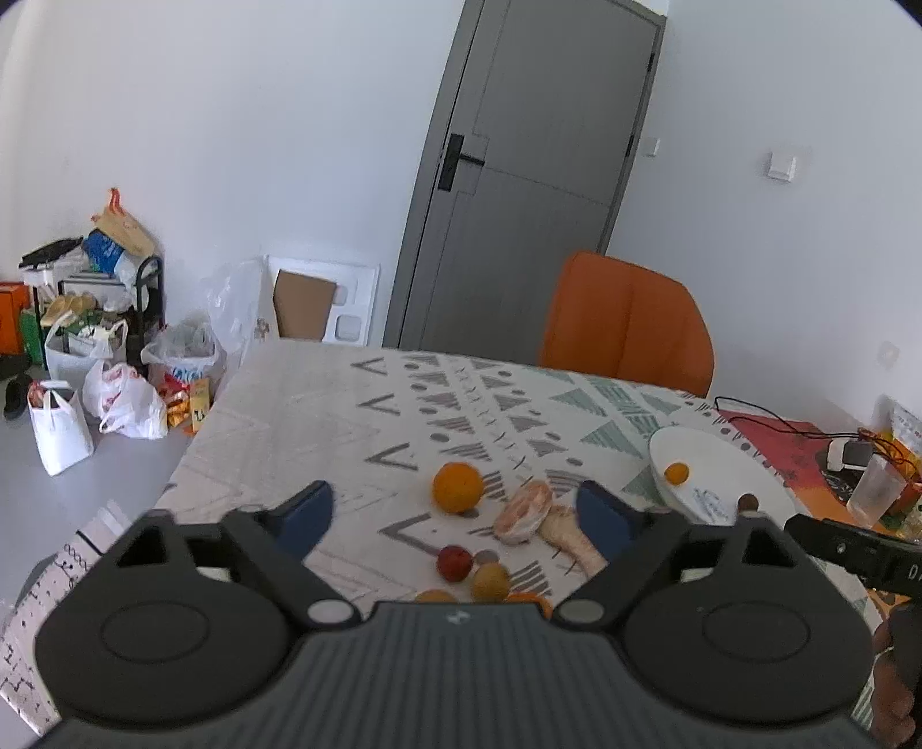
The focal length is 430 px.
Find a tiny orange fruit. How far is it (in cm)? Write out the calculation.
Location: (456, 484)
Edge pixels: (431, 488), (483, 488)
Apparent span = 483 − 431 = 52 px
Real span ≈ 3.9 cm
Depth = focal length × real span / apparent span = 430 × 3.9 / 52 = 32.2 cm
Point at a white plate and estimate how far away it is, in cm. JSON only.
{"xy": [721, 472], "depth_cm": 44.2}
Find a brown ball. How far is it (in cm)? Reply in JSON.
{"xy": [491, 581], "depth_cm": 24.6}
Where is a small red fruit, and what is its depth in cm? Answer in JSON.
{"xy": [453, 563], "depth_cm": 25.9}
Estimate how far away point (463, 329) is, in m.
1.85
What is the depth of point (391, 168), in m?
1.48
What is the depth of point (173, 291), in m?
1.49
